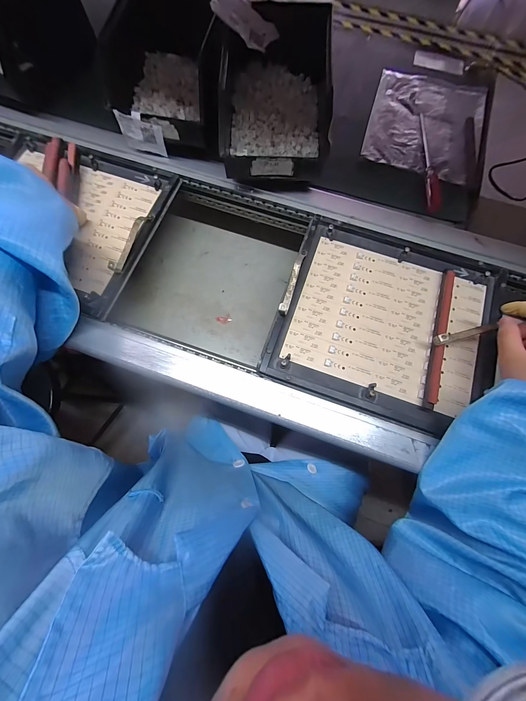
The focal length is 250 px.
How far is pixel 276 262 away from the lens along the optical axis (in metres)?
0.493

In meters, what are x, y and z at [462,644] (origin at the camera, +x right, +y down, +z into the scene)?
(0.167, 0.247, 0.211)

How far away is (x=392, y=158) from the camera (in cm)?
43.4

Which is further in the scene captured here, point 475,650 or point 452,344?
point 452,344

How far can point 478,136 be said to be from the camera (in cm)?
43.5

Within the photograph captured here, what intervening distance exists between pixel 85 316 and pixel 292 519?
1.269 feet

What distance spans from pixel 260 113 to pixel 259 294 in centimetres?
28.3

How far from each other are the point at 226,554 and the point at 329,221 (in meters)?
0.436

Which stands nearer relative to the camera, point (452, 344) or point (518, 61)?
point (452, 344)

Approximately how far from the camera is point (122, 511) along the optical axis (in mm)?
229

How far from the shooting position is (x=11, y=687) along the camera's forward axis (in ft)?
0.358

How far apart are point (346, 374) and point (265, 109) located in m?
0.437

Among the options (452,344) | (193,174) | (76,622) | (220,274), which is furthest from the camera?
(220,274)

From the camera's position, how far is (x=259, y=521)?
266 mm

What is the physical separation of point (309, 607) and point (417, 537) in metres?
0.194

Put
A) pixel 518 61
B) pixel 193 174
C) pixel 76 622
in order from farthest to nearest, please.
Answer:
pixel 518 61 > pixel 193 174 > pixel 76 622

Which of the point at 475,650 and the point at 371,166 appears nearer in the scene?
the point at 475,650

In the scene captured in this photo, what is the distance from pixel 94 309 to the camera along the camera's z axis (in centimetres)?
36.2

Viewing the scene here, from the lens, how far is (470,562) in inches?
10.66

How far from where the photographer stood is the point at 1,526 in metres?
0.155

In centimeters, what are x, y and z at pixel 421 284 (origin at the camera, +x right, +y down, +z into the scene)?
(23.9, -10.0, 38.0)

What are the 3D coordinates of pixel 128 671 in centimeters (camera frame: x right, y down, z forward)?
(-6.6, 15.9, 12.4)

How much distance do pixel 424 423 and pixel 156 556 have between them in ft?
1.062
